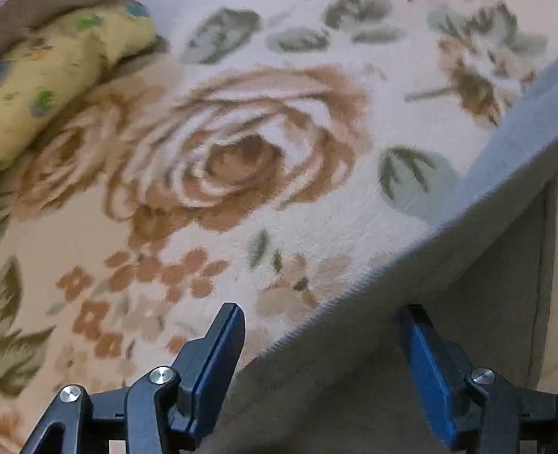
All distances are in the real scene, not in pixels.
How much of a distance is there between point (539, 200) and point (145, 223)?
0.239 meters

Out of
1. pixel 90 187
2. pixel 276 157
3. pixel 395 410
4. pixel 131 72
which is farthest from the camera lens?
pixel 131 72

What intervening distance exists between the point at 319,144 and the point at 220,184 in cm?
6.4

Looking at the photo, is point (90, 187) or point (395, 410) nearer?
point (395, 410)

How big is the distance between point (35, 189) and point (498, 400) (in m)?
0.337

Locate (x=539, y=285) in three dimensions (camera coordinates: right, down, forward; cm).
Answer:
(13.3, 3.1, 13.2)

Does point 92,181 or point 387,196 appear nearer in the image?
point 387,196

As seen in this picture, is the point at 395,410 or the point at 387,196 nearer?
the point at 395,410

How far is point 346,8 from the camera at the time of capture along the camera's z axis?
0.234m

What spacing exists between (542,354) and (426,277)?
0.089 metres

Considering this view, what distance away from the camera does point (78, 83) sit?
24.3cm

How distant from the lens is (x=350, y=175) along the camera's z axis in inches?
7.16

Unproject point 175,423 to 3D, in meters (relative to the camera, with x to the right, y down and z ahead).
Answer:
(-0.026, 0.047, 0.068)

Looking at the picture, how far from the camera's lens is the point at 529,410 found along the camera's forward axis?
56 millimetres

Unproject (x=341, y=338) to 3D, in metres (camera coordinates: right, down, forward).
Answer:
(0.024, 0.045, 0.127)

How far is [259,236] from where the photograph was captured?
18.3cm

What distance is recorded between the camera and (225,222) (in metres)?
0.190

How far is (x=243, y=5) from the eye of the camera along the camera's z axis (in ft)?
0.856

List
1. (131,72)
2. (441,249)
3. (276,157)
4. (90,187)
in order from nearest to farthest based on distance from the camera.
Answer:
1. (441,249)
2. (276,157)
3. (90,187)
4. (131,72)

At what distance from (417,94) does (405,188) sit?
7.1cm

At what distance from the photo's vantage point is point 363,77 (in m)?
0.204

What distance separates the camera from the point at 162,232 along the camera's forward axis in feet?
0.647

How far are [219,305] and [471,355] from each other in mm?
132
